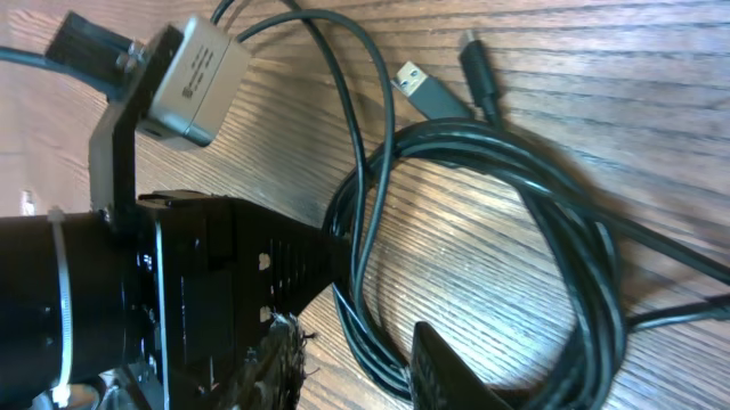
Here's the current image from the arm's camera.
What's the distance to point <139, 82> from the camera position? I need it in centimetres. 12.3 centimetres.
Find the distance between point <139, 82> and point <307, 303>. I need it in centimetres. 10.8 centimetres.
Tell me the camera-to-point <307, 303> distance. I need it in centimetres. 16.7 centimetres.
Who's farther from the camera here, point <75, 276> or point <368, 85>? Point <368, 85>.
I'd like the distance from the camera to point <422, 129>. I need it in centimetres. 15.6 centimetres.
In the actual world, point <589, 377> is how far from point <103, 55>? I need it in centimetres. 20.8 centimetres.
